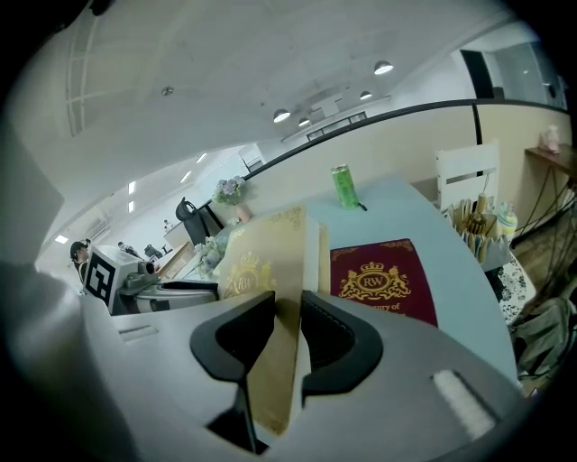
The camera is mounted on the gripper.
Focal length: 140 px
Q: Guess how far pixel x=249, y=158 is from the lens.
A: about 509.1 cm
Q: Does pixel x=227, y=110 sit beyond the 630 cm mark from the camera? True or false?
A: false
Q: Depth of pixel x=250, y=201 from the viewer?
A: about 88.6 cm
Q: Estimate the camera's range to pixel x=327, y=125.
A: about 566.3 cm
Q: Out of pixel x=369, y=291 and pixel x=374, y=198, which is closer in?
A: pixel x=369, y=291
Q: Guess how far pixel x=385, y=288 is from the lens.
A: about 15.0 cm
